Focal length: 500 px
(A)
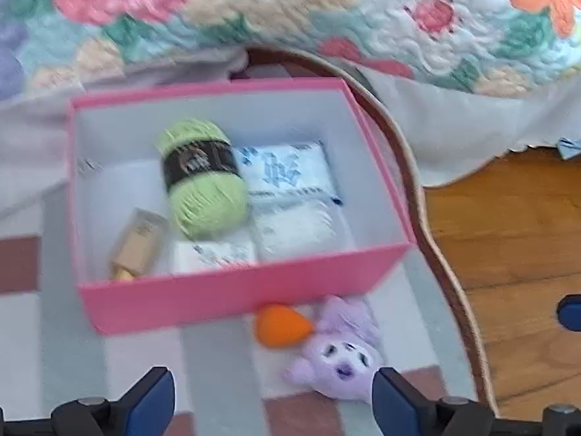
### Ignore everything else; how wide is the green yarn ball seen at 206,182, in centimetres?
7.4

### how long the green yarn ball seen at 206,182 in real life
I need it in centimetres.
12.5

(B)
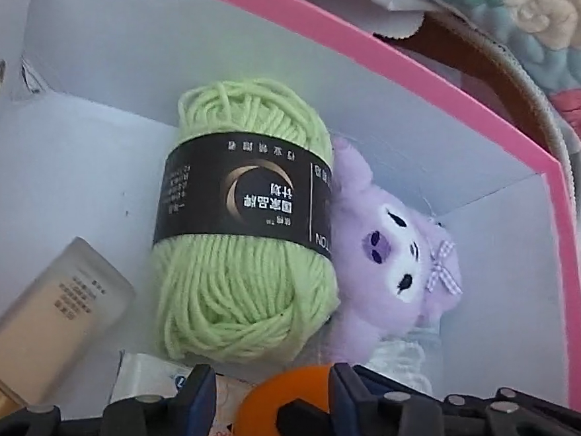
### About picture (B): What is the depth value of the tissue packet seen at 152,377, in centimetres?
19.6

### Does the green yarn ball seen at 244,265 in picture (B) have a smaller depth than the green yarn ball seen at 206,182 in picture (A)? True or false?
true

